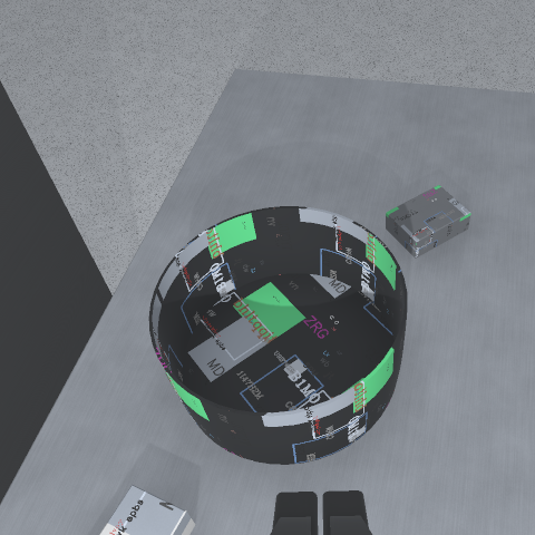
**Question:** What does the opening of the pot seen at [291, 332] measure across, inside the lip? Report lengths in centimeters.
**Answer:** 16.8

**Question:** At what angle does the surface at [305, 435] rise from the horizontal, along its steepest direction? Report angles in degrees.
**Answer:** 89

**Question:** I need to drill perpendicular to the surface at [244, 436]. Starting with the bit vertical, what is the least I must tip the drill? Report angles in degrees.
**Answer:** 88

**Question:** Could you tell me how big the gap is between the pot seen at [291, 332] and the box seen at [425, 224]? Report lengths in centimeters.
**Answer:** 5.6

